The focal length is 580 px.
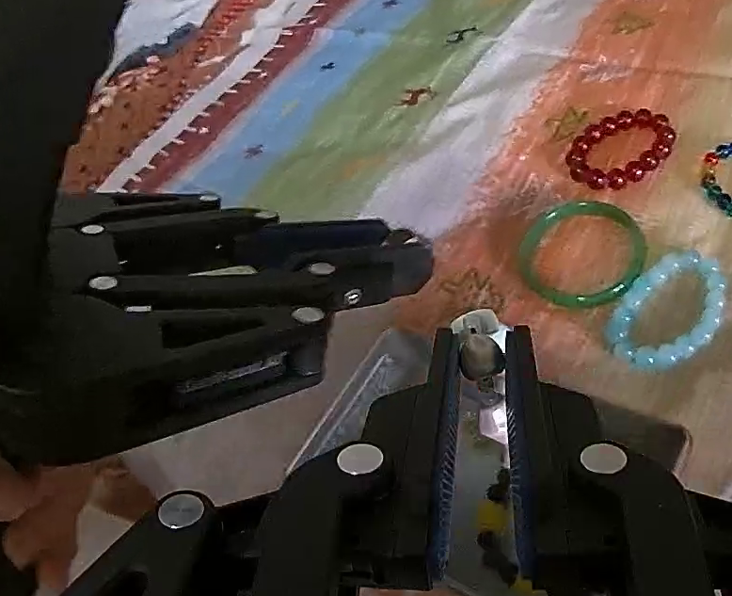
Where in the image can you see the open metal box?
(638,437)

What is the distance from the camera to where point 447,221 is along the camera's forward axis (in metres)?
0.37

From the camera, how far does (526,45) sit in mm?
445

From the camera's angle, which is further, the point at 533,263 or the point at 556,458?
the point at 533,263

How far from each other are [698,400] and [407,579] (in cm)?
23.2

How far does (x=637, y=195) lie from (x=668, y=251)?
4.8 cm

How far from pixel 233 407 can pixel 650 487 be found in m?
0.08

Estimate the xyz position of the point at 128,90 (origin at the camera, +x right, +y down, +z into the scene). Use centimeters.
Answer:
(-33.3, -26.0, 70.1)

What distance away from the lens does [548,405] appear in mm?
93

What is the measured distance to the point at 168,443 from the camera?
1.198ft

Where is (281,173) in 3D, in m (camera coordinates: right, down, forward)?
(-0.072, -0.101, 0.475)

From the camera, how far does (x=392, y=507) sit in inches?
3.02

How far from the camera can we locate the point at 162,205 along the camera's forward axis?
0.19 meters

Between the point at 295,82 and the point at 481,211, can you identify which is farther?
the point at 295,82

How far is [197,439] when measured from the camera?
0.36m

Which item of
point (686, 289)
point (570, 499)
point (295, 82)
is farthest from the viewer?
point (295, 82)

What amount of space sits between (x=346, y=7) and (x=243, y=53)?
0.460ft

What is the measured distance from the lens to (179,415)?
115mm
